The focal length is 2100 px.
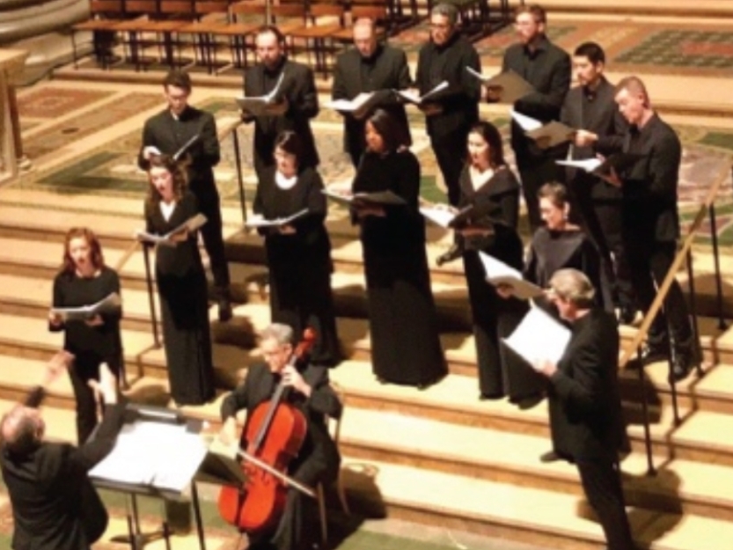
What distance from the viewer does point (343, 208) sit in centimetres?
1378

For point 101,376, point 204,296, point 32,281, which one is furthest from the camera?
point 32,281

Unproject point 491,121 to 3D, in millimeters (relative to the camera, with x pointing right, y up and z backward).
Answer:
(919, 1133, -15432)

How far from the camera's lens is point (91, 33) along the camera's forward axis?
19.1m

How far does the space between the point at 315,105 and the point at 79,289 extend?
224 centimetres

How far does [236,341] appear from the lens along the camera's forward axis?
41.4 feet

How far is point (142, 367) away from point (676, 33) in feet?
23.4

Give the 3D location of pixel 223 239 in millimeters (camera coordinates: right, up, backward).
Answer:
(-913, 225, -13400)

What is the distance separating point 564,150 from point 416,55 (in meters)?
5.60

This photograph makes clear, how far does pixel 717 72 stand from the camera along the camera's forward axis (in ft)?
53.5

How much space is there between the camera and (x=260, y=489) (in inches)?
401

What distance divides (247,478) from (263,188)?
2.18m

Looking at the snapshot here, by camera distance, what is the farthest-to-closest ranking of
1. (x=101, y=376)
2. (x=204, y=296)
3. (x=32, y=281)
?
(x=32, y=281) > (x=204, y=296) > (x=101, y=376)

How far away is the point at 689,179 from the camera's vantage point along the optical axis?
13711 millimetres

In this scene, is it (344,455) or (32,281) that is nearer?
(344,455)

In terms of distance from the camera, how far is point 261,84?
12655 mm

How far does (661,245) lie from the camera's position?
1098 cm

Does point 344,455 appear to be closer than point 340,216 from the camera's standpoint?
Yes

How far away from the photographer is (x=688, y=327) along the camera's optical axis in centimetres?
1104

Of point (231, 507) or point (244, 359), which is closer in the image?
point (231, 507)

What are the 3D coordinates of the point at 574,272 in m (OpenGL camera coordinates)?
(0.95, 0.01, -9.62)

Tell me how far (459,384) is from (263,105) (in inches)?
79.4

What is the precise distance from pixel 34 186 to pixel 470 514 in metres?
5.58
